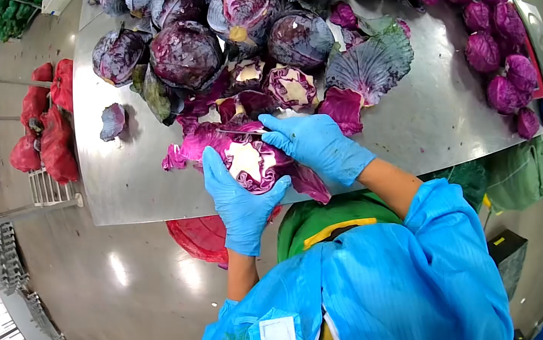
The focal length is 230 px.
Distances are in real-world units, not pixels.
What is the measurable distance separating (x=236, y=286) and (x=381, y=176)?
11.31 inches

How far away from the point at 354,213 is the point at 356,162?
0.148 m

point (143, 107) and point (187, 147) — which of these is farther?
point (143, 107)

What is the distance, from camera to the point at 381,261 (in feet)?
0.720

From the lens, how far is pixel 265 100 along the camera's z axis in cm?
42.4

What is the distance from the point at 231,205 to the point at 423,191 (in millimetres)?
281

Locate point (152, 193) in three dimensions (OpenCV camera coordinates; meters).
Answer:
(-0.309, 0.063, 0.549)

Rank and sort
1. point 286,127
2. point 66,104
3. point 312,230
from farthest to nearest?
point 66,104 > point 312,230 > point 286,127

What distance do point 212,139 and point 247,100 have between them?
0.118 metres

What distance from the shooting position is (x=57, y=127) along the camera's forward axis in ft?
4.269

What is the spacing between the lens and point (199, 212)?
0.535m

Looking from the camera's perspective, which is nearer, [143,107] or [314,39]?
[314,39]

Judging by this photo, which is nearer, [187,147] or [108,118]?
[187,147]

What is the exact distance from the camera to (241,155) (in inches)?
14.24

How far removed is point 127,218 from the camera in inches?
22.69

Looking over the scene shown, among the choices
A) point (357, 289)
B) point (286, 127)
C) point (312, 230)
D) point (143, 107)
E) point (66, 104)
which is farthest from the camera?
point (66, 104)

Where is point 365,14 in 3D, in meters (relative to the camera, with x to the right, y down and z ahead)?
(0.227, -0.351, 0.416)

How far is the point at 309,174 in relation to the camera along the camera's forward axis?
1.532 ft

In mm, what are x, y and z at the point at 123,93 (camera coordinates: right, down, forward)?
(-403, -211, 521)

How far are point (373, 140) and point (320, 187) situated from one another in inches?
5.87

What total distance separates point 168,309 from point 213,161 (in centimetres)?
194.3

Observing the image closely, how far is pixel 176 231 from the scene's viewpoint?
733 millimetres

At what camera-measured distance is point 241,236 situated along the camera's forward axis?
1.134 feet
